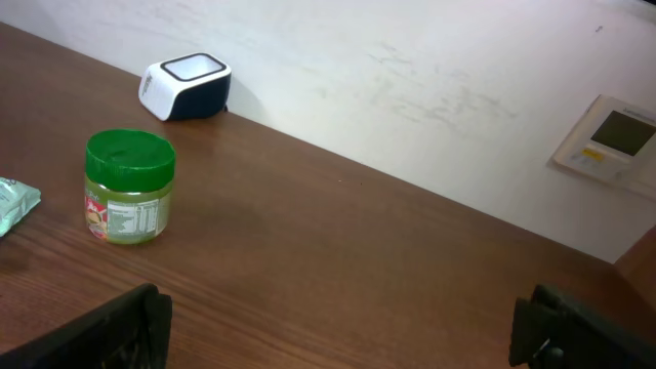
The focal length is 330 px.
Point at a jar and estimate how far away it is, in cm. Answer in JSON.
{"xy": [130, 155], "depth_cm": 26.7}
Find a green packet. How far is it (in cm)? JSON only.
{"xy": [18, 196], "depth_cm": 26.7}
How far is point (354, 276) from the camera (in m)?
0.368
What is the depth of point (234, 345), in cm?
25.3
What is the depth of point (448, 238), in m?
0.513
